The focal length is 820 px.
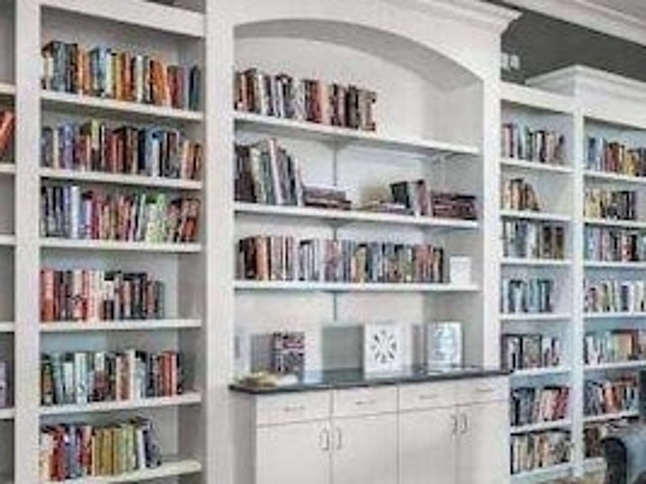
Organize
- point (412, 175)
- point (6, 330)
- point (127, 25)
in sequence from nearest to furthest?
point (6, 330) < point (127, 25) < point (412, 175)

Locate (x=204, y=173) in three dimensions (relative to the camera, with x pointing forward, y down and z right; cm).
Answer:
(395, -33, -57)

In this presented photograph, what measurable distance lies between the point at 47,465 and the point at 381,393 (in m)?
1.70

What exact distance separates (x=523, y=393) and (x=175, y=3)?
10.6 feet

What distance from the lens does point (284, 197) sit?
4.27 metres

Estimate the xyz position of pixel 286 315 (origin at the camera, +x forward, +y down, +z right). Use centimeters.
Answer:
(457, 42, -21)

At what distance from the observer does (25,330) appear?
3.41m

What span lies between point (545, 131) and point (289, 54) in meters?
1.98

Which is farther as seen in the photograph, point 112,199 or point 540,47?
point 540,47

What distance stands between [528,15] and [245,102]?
8.72 ft

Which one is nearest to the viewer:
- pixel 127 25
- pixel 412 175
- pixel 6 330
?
pixel 6 330

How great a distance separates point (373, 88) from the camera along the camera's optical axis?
503 centimetres

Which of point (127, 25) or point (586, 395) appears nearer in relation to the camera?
point (127, 25)

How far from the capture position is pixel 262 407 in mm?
3849

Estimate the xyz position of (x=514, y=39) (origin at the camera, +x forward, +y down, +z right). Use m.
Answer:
(5.79, -1.38, 1.31)

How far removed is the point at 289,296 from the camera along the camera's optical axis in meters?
4.58

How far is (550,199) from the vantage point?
5.79 metres

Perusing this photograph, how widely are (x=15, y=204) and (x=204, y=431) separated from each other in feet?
4.46

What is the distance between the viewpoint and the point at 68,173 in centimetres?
356

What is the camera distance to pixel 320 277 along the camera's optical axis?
447 cm

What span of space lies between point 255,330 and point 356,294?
724 millimetres

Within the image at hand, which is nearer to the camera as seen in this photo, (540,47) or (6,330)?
(6,330)

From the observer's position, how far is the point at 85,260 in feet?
12.8
